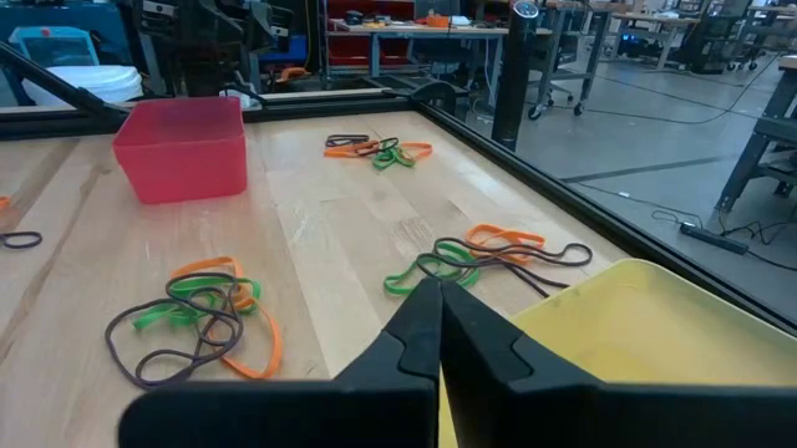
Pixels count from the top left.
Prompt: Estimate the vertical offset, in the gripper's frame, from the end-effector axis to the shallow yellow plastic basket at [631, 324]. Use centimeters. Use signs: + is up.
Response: -10.2

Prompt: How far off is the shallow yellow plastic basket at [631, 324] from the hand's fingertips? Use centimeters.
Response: 22.4

